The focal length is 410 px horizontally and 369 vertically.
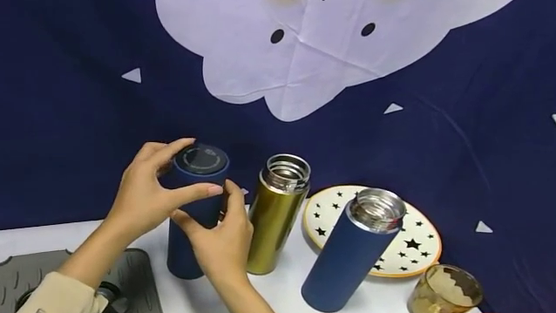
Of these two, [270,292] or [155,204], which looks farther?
[270,292]

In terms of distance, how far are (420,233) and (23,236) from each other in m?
0.645

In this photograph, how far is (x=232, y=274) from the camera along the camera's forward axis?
0.427 m

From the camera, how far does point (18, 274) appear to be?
49.5 centimetres

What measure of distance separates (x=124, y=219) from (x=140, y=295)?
211mm

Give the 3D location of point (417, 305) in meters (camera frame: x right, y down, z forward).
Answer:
(0.191, 0.231, 0.600)

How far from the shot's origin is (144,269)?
0.561m

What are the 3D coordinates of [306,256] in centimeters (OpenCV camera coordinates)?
(4.4, 17.4, 65.2)

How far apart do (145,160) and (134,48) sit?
0.141 m

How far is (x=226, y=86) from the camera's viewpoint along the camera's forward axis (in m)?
0.531

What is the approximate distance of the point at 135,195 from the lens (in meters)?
0.400

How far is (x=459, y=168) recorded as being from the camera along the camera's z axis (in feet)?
2.303

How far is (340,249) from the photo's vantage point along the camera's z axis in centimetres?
51.6

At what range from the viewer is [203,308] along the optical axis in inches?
21.38

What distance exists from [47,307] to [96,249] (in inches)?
2.87

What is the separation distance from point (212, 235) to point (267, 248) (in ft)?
0.503

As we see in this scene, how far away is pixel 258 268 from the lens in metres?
0.612

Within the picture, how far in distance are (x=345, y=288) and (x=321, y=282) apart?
0.031 meters

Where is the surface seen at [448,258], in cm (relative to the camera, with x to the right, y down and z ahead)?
(26.9, 18.5, 71.7)
